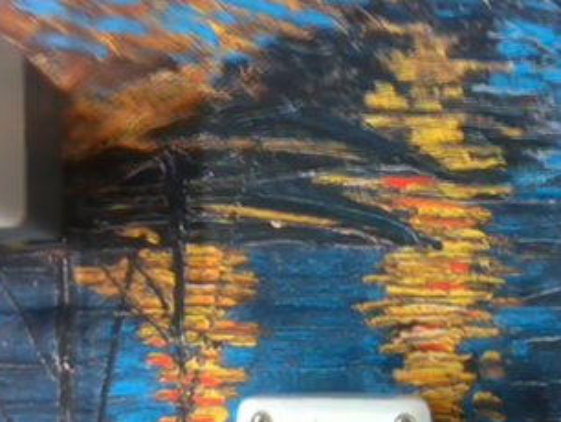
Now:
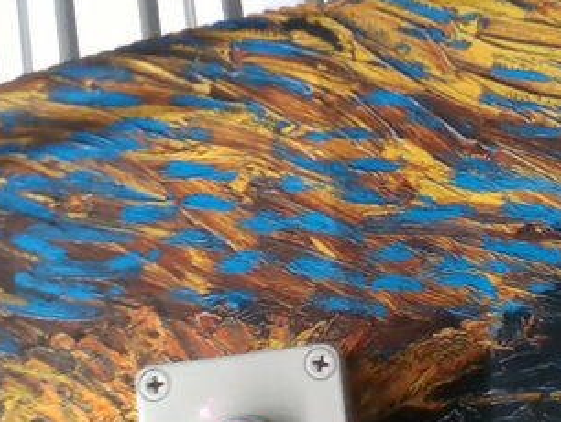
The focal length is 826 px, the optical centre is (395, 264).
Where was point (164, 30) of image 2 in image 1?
out of view
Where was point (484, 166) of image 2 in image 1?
out of view
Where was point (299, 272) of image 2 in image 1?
[24, 8]
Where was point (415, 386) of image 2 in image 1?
[129, 126]
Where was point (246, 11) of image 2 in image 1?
out of view
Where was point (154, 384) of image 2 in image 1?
out of view
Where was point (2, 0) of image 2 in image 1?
out of view
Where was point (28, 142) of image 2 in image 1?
out of view
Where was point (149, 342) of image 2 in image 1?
out of view
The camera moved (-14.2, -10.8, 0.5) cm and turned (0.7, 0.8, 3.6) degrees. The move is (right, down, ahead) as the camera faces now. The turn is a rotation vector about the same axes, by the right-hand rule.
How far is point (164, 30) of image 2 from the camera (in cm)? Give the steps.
Same point in image 1: out of view, so can't triangulate
Depth: about 39.9 cm
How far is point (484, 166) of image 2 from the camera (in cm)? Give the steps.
Same point in image 1: out of view, so can't triangulate
Depth: about 39.3 cm
